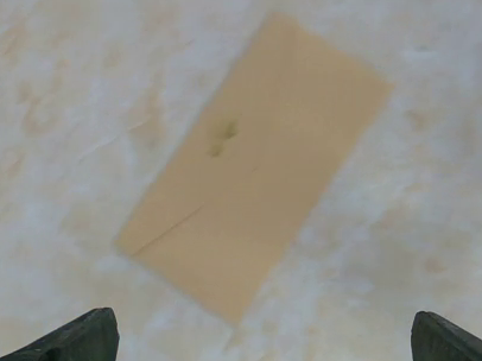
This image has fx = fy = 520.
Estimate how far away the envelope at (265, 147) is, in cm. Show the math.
Physical size ≈ 22.0 cm
Opposite edges: (174, 284), (333, 47)
Apparent size = √((333 - 174)² + (284 - 47)²) = 285 px
Depth = focal length · physical size / apparent size = 520 · 22.0 / 285 = 40.1 cm
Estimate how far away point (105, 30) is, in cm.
40.4
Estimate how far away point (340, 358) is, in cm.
37.8
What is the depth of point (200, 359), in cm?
37.9
